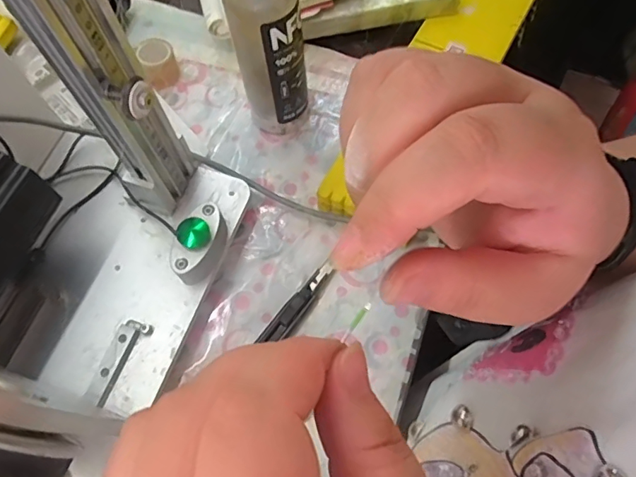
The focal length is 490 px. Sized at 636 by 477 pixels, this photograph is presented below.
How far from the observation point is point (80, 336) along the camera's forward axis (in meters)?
0.351

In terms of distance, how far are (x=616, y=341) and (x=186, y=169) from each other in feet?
1.032

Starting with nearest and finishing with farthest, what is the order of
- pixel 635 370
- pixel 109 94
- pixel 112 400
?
pixel 635 370, pixel 109 94, pixel 112 400

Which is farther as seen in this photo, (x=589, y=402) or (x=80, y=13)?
(x=80, y=13)

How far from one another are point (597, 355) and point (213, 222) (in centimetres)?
25.6

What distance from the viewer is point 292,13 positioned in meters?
0.339

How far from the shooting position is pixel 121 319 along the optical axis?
1.154ft

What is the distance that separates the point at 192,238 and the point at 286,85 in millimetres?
140

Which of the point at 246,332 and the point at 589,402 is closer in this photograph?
the point at 589,402

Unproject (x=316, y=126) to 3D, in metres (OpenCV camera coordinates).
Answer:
(-0.001, -0.099, 0.444)

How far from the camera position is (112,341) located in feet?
1.127

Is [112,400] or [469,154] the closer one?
[469,154]

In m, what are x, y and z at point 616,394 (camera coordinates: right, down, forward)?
(0.116, 0.061, 0.186)

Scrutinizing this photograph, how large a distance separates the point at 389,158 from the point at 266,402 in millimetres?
64

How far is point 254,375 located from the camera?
9.9 centimetres

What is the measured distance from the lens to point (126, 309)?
357mm

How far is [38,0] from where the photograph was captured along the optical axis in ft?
0.736

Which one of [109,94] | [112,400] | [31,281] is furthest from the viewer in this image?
[31,281]

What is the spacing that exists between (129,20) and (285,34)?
249 millimetres

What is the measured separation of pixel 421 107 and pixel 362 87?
0.027 metres

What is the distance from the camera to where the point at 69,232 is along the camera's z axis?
1.266 feet

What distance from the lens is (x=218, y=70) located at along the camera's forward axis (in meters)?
0.475

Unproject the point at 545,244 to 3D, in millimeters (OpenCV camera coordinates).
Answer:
(65, 2, 140)
